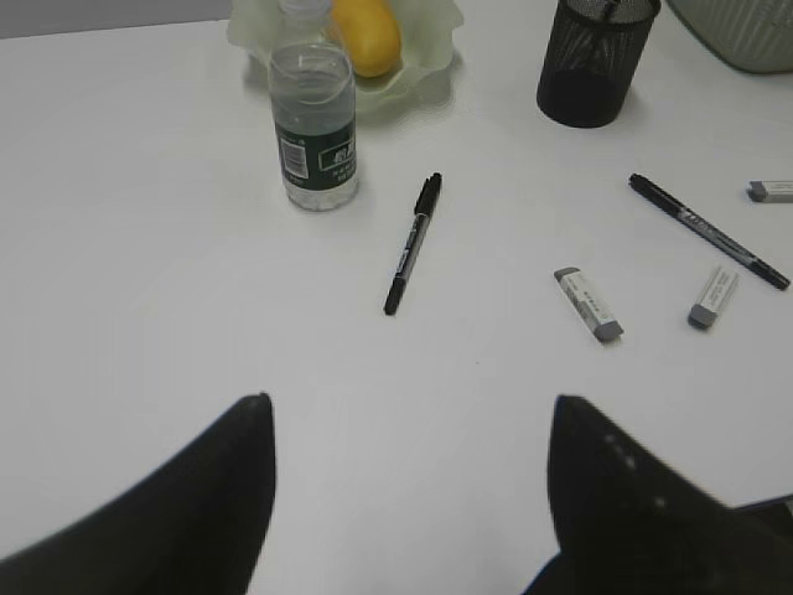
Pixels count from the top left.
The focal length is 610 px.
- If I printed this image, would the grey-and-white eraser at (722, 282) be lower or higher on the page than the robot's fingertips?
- higher
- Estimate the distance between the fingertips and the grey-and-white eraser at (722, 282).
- 0.388 m
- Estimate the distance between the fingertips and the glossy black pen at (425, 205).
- 0.364 m
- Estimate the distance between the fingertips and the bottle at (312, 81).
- 0.319 m
